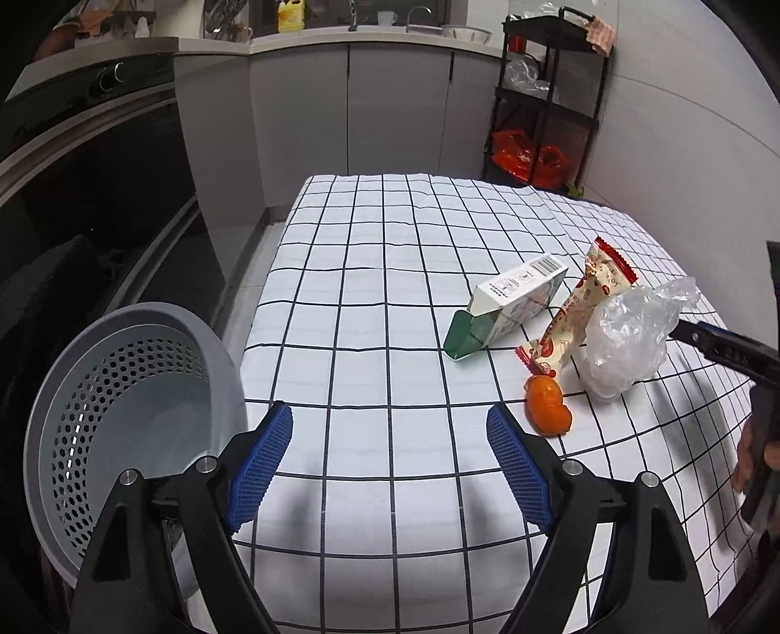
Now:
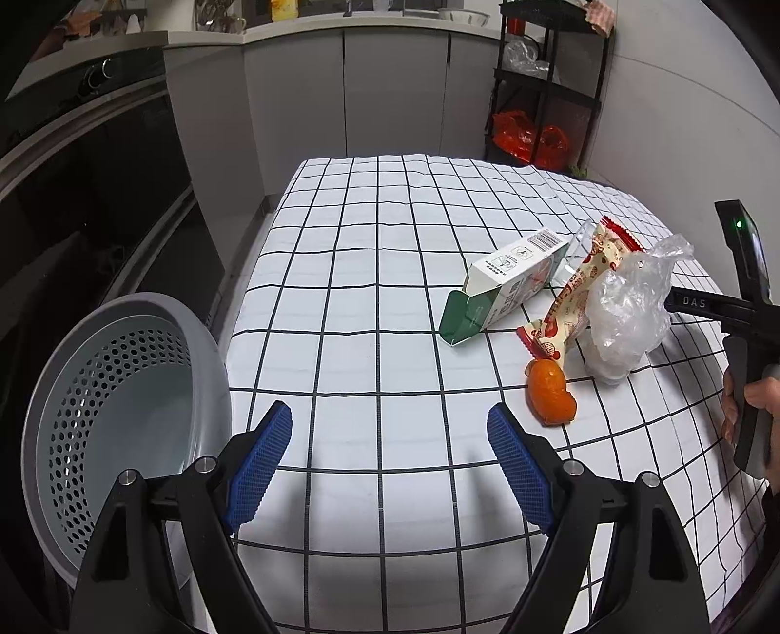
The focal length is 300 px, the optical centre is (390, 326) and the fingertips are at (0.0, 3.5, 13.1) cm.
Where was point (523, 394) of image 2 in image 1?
[522, 407]
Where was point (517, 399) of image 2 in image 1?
[517, 411]
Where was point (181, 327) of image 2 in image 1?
[195, 338]
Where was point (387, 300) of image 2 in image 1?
[396, 318]
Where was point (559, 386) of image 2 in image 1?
[556, 400]
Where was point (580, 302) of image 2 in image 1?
[574, 322]
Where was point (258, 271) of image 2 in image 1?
[269, 286]
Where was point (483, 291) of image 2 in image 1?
[486, 311]
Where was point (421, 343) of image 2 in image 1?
[428, 359]
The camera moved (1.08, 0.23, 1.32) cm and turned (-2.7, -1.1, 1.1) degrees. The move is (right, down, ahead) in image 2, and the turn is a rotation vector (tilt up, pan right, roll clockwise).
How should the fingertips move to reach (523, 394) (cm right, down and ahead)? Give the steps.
Match in image 1: (522, 407)
Lens distortion: small
Without the rotation = (522, 407) rotated by (2.7, 1.1, -1.1) degrees = (529, 390)
Disparity in x = 529 − 523 = 6 px, too small to triangulate
Estimated depth ≈ 17.8 cm
Right of the camera ≈ 8.6 cm
Down from the camera ≈ 4.4 cm
From the fingertips = (right, down, depth) − fingertips = (8.6, 4.4, 17.8) − (0.0, 3.5, 13.1) = (8.6, 0.9, 4.7) cm
Between the fingers? no
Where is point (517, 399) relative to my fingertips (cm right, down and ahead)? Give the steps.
Match in image 1: (517, 411)
Lens distortion: small
Without the rotation = (517, 411) rotated by (2.7, 1.1, -1.1) degrees = (524, 394)
Disparity in x = 524 − 517 = 7 px, too small to triangulate
Estimated depth ≈ 17.6 cm
Right of the camera ≈ 8.2 cm
Down from the camera ≈ 4.7 cm
From the fingertips = (right, down, depth) − fingertips = (8.2, 4.7, 17.6) − (0.0, 3.5, 13.1) = (8.2, 1.2, 4.5) cm
Between the fingers? no
